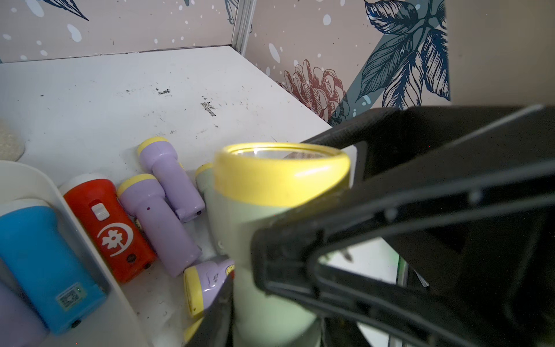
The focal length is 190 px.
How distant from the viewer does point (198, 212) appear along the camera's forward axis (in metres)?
0.267

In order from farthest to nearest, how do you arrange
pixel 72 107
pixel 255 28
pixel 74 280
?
pixel 255 28 > pixel 72 107 > pixel 74 280

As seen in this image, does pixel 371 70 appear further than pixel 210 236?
Yes

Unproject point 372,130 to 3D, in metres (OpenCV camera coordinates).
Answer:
(0.048, -0.018, 0.096)

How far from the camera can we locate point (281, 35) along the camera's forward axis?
2.072ft

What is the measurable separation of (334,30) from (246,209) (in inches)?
25.09

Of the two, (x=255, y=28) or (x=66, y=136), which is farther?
(x=255, y=28)

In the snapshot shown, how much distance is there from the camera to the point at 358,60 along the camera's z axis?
21.22 inches

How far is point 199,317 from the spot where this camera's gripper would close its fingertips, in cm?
15.2

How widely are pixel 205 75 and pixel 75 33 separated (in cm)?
24.7

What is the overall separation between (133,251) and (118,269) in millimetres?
18

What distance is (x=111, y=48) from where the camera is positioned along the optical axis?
1.459ft

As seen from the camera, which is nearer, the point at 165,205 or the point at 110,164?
the point at 165,205

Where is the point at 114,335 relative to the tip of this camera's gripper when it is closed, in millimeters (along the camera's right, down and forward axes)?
(-151, 95, 86)

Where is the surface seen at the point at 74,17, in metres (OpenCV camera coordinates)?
(-0.390, -0.274, 0.375)

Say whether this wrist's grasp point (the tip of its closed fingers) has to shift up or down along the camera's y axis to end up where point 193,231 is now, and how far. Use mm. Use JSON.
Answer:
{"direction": "down", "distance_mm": 29}

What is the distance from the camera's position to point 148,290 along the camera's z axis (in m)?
0.212

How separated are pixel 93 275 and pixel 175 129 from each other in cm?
23.9

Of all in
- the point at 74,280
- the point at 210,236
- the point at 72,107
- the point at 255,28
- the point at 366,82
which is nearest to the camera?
the point at 74,280

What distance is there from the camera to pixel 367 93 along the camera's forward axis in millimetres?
564

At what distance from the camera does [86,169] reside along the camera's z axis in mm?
263

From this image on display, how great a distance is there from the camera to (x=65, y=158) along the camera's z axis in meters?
0.261

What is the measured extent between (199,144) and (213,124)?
0.209ft

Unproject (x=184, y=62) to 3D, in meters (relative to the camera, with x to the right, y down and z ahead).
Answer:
(-0.238, -0.260, 0.507)

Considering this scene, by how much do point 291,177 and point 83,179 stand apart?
10.60 inches

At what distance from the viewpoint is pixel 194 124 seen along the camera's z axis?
388 millimetres

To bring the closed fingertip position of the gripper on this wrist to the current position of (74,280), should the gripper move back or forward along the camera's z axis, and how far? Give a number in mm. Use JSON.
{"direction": "forward", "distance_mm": 76}
